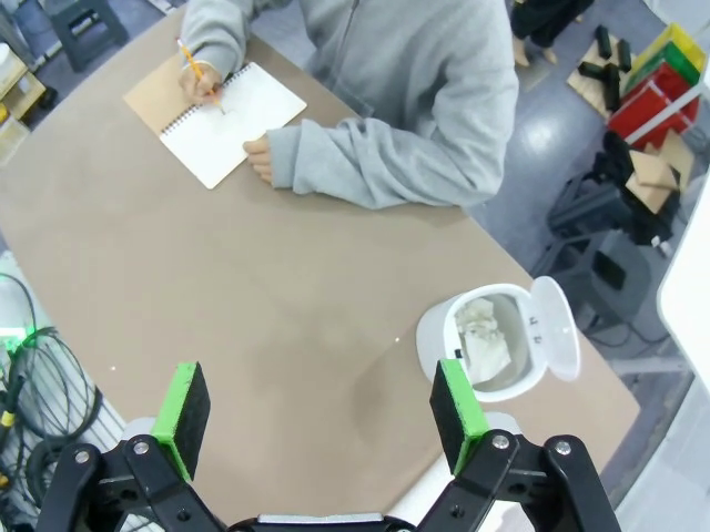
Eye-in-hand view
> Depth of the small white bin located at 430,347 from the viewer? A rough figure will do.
493 mm
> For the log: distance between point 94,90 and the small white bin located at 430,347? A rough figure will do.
739 mm
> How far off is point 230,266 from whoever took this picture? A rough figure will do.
560 mm
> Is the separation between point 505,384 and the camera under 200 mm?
no
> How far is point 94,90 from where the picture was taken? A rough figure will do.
590 mm
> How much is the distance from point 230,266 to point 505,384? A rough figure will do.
402 mm
